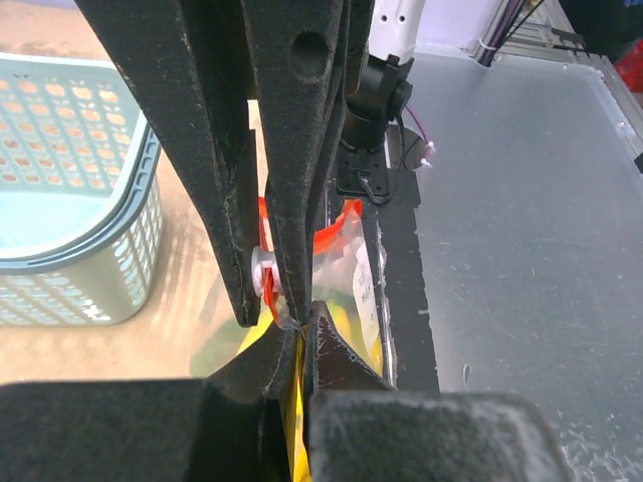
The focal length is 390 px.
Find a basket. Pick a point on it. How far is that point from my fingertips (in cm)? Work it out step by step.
Where the fingertips would meet: pixel (304, 310), depth ≈ 14.8 cm
Basket: pixel (74, 210), depth ≈ 43.0 cm
Forward = object depth − fingertip depth = 43.0 − 14.8 = 28.2 cm
Right of the fingertips ≈ -27.2 cm
Down from the fingertips ≈ -6.3 cm
Distance = √(forward² + right² + down²) = √(28.2² + (-27.2)² + (-6.3)²) = 39.7 cm
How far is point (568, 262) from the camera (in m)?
0.495
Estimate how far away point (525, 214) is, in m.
0.529
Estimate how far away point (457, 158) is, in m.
0.570
